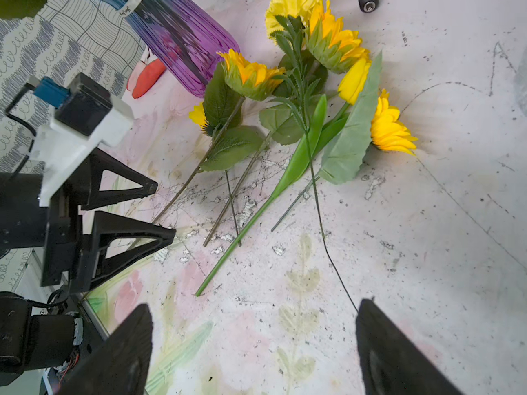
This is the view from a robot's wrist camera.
claw alignment to the purple vase at x=185, y=36 ... 89 mm left, then 64 mm up.
the purple vase at x=185, y=36 distance along gripper axis ... 328 mm.
